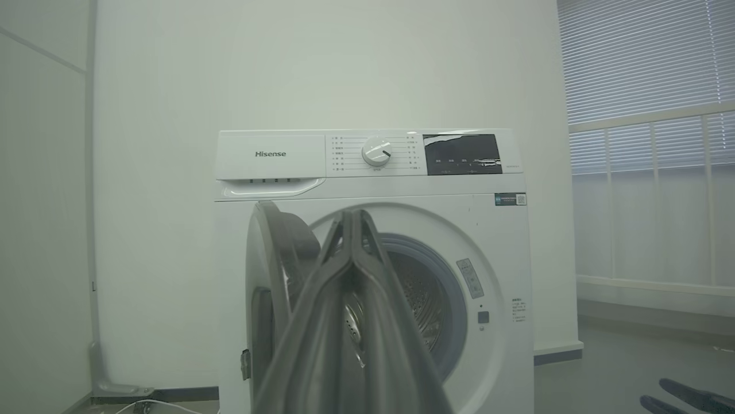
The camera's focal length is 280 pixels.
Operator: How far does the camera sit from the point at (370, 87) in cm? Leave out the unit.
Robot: 113.8
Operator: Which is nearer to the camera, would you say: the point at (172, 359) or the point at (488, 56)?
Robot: point at (172, 359)
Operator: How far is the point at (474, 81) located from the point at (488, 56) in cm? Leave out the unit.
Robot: 13.6
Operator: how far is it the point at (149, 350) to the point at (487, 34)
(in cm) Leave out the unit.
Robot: 186.7
